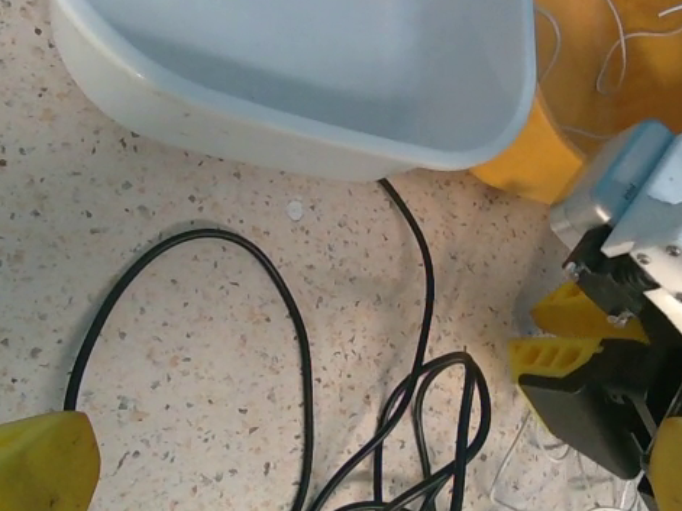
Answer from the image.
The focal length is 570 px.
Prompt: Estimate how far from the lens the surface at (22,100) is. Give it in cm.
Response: ~17.6 centimeters.

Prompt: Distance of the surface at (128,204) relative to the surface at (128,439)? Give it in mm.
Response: ~74 millimeters.

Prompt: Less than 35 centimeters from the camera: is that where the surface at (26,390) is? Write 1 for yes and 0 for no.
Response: 1

